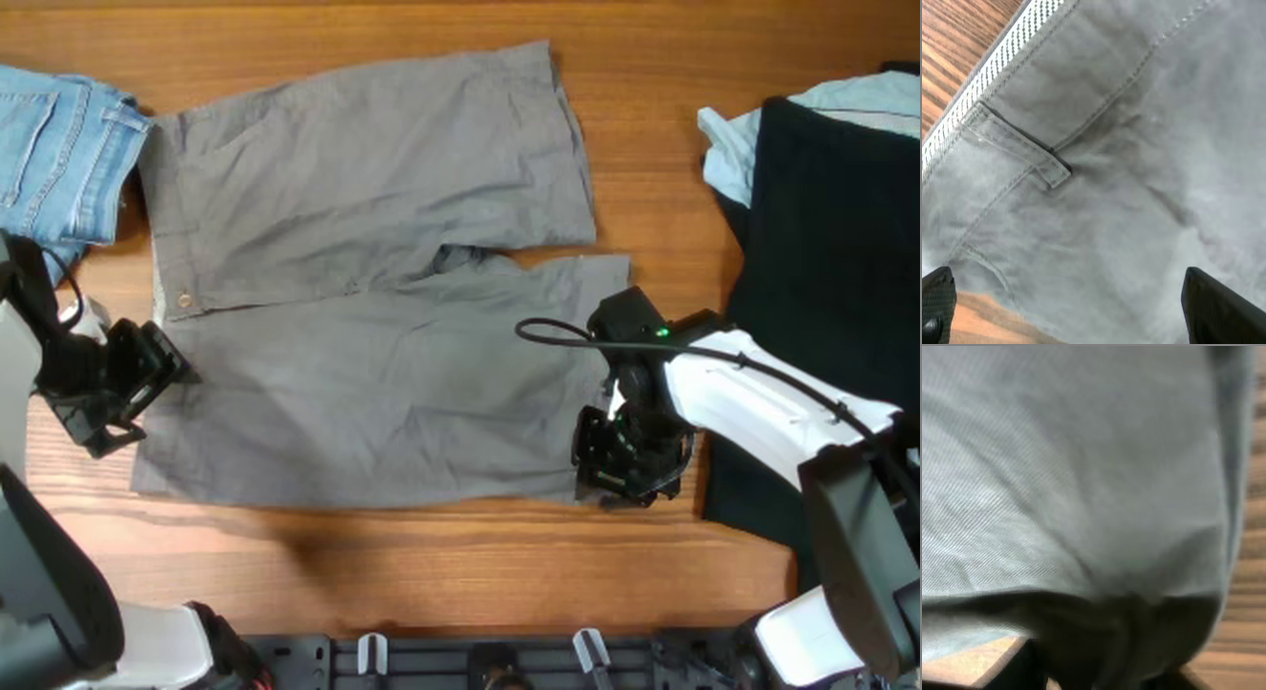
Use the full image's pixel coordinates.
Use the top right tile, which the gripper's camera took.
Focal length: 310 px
distance gripper fingertips→the grey cloth located at x=1167, y=144?
0.093m

